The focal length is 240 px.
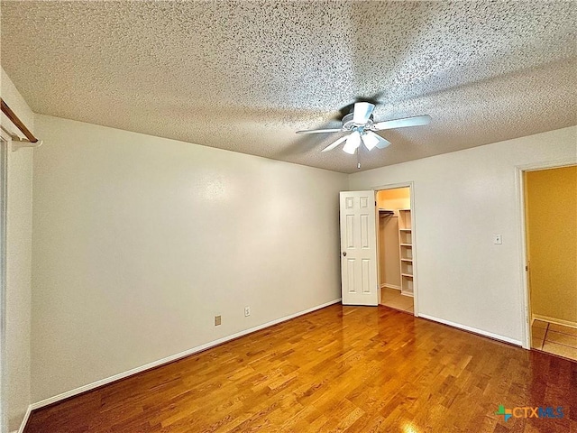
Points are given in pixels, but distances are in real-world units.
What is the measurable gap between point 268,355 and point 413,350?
5.27 ft

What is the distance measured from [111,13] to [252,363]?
9.25 feet

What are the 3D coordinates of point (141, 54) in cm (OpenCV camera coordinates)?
(-81, -89, 131)

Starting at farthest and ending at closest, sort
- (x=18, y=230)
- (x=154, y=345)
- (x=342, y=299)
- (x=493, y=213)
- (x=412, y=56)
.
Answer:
(x=342, y=299)
(x=493, y=213)
(x=154, y=345)
(x=18, y=230)
(x=412, y=56)

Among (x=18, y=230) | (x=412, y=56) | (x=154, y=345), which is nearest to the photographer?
(x=412, y=56)

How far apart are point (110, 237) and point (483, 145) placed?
14.1ft

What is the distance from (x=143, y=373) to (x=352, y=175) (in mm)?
4172

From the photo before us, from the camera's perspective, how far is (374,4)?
1.03 m

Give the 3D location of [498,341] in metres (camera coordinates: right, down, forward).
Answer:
(2.47, 1.47, 2.82)

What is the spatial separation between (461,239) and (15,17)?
429cm

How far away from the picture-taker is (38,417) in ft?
5.87

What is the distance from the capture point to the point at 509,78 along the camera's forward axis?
1.59m

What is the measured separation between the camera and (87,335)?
6.82 feet

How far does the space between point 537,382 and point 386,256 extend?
3287 millimetres

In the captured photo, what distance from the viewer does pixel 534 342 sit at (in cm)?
280

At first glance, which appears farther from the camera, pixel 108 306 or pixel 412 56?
pixel 108 306

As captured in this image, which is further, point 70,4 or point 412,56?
point 412,56

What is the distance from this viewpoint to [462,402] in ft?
6.11

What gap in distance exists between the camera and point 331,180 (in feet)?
14.2

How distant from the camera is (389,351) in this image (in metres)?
2.64

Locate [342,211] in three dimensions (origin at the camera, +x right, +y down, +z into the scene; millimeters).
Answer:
(959, -89, 4270)

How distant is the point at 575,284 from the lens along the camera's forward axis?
317cm

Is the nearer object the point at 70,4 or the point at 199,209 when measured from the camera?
the point at 70,4
